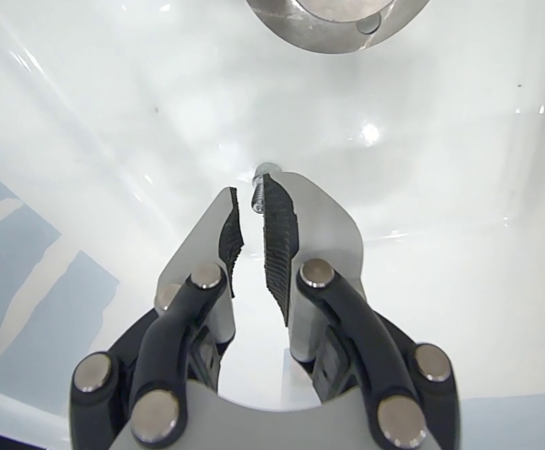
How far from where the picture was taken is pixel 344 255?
97 mm

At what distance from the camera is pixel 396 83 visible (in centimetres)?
10.4

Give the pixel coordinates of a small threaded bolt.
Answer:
(266, 168)

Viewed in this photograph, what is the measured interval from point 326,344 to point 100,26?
11.9cm

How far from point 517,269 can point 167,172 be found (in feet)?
0.582

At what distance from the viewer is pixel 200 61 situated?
0.107m

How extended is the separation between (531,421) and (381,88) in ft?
0.417

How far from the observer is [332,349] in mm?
82

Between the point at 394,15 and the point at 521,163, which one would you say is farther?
the point at 521,163

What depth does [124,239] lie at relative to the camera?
0.632ft

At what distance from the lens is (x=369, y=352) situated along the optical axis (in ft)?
0.232

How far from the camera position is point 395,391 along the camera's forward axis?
6.4 cm

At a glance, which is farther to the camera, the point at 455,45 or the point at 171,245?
the point at 171,245

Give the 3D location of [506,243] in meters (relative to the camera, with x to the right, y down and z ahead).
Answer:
(0.115, 0.010, 0.156)

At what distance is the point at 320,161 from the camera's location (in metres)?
0.135

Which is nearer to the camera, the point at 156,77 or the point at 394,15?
the point at 394,15

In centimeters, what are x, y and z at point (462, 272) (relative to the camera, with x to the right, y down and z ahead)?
(10.1, 2.6, 17.4)
